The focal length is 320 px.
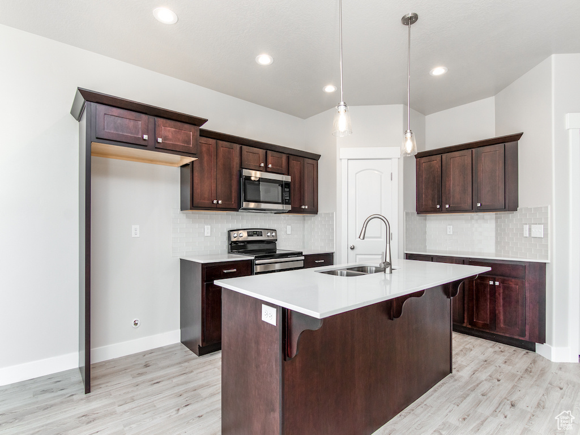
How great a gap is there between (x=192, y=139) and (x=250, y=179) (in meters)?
0.90

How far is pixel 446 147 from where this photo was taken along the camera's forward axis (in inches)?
157

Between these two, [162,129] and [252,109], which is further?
[252,109]

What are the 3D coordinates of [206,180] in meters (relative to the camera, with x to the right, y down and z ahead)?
(-0.88, -0.39, 3.35)

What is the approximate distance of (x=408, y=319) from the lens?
7.16 ft

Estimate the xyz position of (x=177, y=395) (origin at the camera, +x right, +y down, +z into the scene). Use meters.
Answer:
(-0.82, 1.30, 2.32)

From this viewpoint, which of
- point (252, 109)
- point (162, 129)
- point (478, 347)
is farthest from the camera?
point (252, 109)

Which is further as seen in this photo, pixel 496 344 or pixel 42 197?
pixel 496 344

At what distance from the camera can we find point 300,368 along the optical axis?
156 cm

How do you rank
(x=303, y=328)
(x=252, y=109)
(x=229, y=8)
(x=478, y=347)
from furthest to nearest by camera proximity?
1. (x=252, y=109)
2. (x=478, y=347)
3. (x=229, y=8)
4. (x=303, y=328)

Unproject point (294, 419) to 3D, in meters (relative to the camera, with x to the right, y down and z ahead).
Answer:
(0.02, 0.97, 1.52)

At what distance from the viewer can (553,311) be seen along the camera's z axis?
2.95m

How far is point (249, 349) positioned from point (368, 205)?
2.96 metres

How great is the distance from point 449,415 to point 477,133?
3.37 m

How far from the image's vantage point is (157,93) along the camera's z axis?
10.8 feet

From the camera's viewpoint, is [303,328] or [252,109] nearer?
[303,328]

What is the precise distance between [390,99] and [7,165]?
3947 mm

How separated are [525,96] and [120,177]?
4195 millimetres

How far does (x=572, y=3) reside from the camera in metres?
2.27

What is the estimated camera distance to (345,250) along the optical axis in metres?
4.20

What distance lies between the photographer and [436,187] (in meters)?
4.12

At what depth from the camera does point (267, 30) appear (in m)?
2.59

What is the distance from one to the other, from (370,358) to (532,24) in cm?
283
